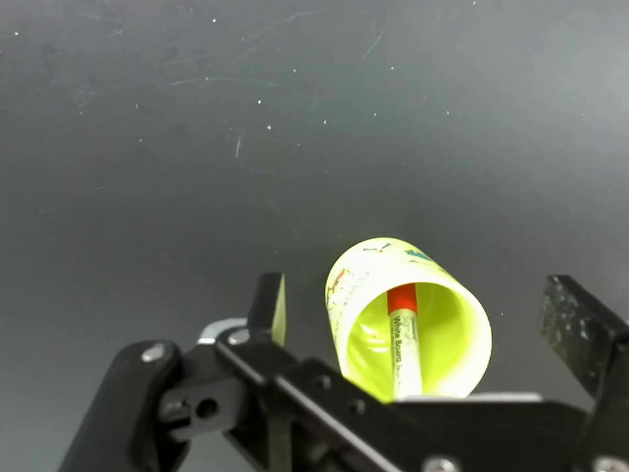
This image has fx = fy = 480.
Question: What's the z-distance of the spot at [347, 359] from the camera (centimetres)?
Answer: Roughly 27.7cm.

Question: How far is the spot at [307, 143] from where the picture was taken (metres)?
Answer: Around 0.326m.

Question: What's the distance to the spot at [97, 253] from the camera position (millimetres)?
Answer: It's 334mm away.

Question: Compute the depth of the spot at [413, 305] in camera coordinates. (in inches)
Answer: Depth: 11.8in.

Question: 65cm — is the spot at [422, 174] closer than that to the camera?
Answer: Yep

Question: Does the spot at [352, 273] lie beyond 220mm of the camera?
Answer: Yep

